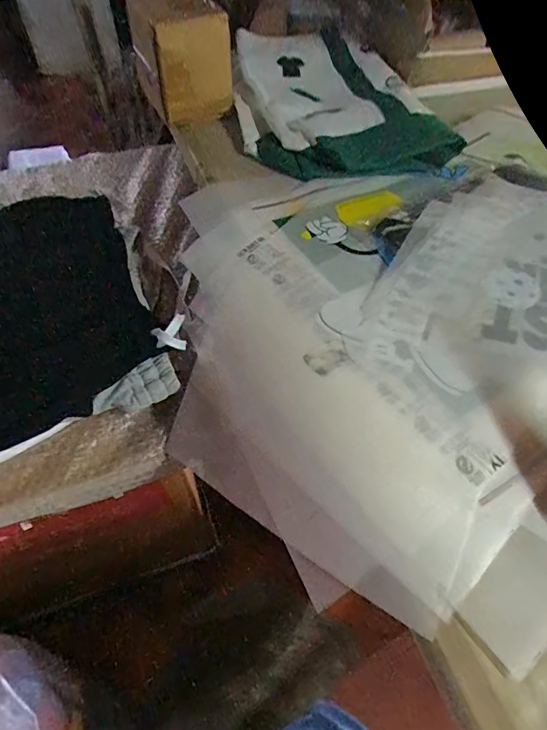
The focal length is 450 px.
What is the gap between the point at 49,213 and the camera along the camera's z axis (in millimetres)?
587

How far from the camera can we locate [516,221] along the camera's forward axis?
19.38 inches

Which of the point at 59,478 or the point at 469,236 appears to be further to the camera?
the point at 469,236

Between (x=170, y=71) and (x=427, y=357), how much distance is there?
0.566m

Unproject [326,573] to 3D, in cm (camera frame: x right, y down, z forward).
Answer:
(3.8, 14.8, 31.7)

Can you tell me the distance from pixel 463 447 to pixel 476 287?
17.0 centimetres

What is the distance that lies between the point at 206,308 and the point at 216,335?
0.128ft

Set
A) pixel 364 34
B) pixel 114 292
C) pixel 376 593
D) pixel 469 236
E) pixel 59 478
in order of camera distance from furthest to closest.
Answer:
pixel 364 34
pixel 114 292
pixel 469 236
pixel 59 478
pixel 376 593

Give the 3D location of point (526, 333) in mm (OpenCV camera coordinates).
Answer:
(226, -28, 397)

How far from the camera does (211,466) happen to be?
0.417 m

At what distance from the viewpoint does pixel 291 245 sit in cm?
49.5

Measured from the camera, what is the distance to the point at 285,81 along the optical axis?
0.711 m

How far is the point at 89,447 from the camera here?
0.452m

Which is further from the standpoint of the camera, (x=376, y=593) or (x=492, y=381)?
(x=492, y=381)

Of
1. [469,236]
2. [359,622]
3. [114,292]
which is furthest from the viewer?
[359,622]

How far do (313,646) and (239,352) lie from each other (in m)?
0.779

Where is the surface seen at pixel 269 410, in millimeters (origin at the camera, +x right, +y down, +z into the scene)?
(-4, 41, 401)

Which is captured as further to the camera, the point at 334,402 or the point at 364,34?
the point at 364,34

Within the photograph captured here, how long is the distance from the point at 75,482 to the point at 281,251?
1.040 ft

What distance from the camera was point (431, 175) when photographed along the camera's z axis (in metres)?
0.589

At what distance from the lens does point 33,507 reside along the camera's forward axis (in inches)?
16.86

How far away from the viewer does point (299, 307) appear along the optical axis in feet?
1.466

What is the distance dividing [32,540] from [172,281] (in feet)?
1.433
